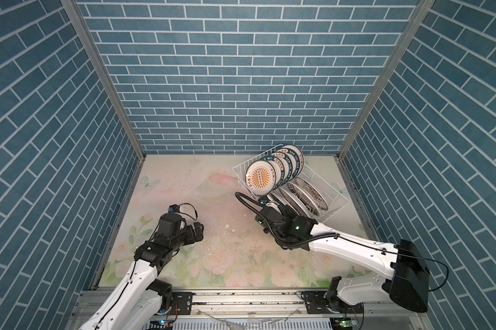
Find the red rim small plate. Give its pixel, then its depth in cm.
(301, 162), 102.9 cm
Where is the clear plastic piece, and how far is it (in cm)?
(236, 329), 70.0 cm
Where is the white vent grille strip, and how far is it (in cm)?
(313, 325), 71.5 cm
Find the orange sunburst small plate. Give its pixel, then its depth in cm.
(261, 176), 103.5 cm
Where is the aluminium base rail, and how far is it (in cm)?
(179, 302), 74.7 cm
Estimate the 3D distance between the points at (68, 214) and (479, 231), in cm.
123.4
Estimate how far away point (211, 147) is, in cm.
123.6
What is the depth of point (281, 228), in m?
0.599
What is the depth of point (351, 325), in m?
0.708
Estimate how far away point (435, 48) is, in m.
0.695
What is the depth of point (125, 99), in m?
0.992
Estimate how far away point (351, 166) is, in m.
1.188
